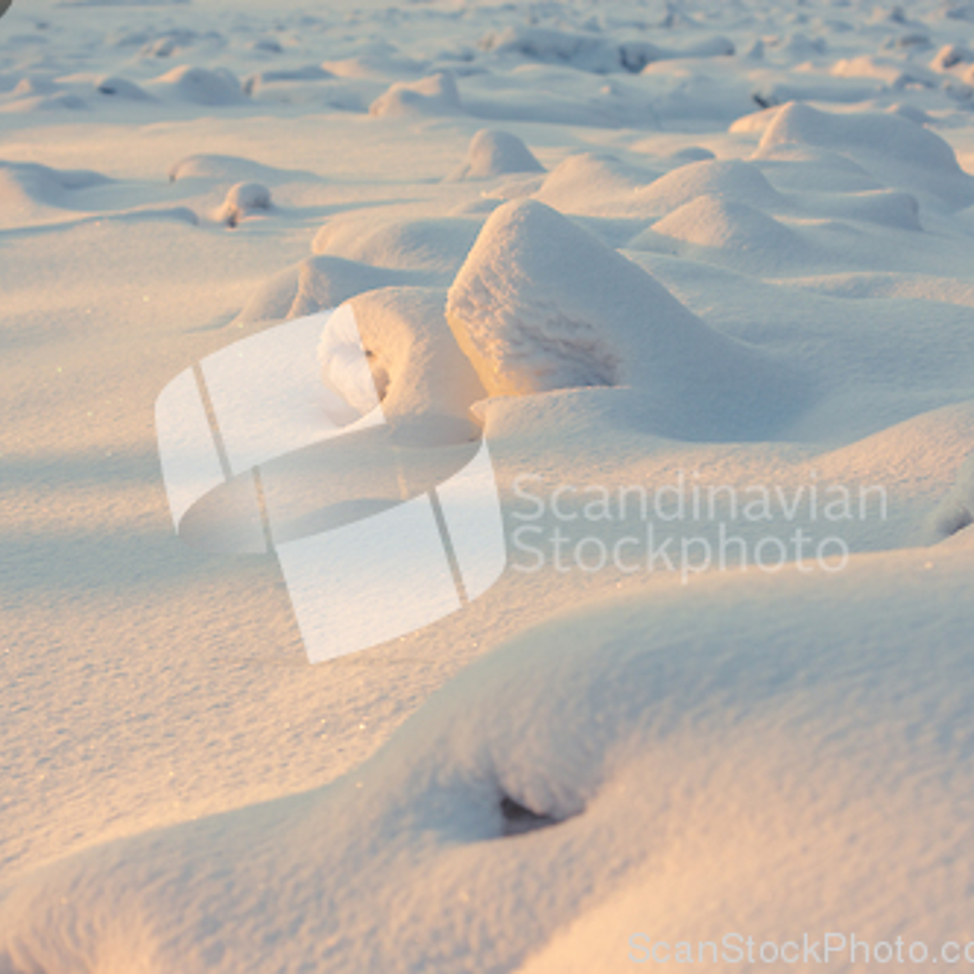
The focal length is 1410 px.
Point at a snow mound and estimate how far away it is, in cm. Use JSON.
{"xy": [580, 317], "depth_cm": 286.1}
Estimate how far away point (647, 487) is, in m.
2.533
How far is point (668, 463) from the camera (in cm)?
259.1
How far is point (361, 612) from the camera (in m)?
2.303
